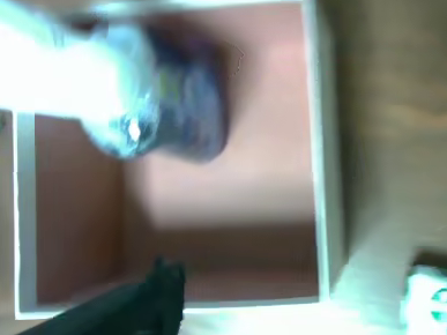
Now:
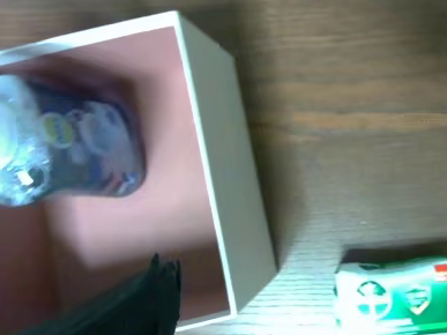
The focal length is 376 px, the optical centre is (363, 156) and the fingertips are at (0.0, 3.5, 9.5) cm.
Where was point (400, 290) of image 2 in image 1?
out of view
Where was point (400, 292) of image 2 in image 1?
out of view
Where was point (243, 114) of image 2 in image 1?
[335, 99]
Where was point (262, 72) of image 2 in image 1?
[359, 58]
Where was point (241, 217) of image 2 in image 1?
[331, 203]
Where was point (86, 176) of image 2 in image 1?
[179, 137]
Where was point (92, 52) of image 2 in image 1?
[207, 15]
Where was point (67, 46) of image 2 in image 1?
[189, 6]
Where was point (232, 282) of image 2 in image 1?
[328, 264]
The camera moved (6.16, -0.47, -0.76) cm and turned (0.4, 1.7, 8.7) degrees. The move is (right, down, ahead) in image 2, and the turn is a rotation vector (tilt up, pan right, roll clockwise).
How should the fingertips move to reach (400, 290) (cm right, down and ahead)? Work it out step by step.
In image 1: out of view, so can't triangulate
Depth ≈ 27.4 cm
Right of the camera = (x - centre x) * depth / focal length = (400 - 363) * 27.4 / 376 = 2.7 cm
Down from the camera = (y - centre y) * depth / focal length = (290 - 156) * 27.4 / 376 = 9.8 cm
Offset = (right, down, depth) - fingertips = (2.7, 9.8, 27.4) - (0.0, 3.5, 9.5) = (2.7, 6.3, 17.9) cm
Is that point where the fingertips would close? no
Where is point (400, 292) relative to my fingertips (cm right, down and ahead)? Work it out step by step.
In image 1: out of view, so can't triangulate
Depth ≈ 27.4 cm
Right of the camera = (x - centre x) * depth / focal length = (400 - 363) * 27.4 / 376 = 2.7 cm
Down from the camera = (y - centre y) * depth / focal length = (292 - 156) * 27.4 / 376 = 9.9 cm
Offset = (right, down, depth) - fingertips = (2.7, 9.9, 27.4) - (0.0, 3.5, 9.5) = (2.7, 6.4, 17.9) cm
Is that point where the fingertips would close? no
